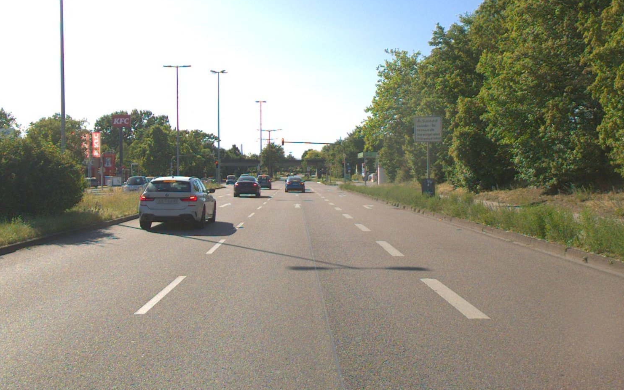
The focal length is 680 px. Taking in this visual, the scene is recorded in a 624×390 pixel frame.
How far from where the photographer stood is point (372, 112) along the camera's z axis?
78.6 m

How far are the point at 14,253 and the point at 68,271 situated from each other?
2.90 m

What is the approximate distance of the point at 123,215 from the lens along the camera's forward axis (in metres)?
22.3

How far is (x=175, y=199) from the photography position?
18391 mm

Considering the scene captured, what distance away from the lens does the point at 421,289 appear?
9374 mm

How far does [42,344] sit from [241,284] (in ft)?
12.9

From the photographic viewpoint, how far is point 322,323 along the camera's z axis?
7.03m

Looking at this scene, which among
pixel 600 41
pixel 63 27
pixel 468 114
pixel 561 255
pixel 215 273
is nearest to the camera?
pixel 215 273

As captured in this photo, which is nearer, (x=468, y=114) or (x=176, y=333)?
(x=176, y=333)

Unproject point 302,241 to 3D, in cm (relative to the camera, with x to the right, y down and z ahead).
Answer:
(-22, 102, 1550)

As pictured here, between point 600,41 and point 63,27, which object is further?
point 63,27

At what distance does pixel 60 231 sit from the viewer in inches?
649

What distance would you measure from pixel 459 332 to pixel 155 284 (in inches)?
179

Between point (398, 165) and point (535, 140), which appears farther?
point (398, 165)

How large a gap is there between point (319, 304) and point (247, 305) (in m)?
0.85

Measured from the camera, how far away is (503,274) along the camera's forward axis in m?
10.8

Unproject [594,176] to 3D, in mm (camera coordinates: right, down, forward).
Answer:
(11639, -724, 28090)

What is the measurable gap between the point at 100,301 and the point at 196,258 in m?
4.26

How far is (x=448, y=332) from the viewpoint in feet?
22.1

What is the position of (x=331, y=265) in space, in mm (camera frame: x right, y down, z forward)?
(332, 1151, 11787)

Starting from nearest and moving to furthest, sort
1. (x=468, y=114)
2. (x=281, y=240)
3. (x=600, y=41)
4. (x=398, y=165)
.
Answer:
(x=281, y=240), (x=600, y=41), (x=468, y=114), (x=398, y=165)

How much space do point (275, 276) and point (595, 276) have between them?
5.00 metres

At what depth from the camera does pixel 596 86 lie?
2003 cm
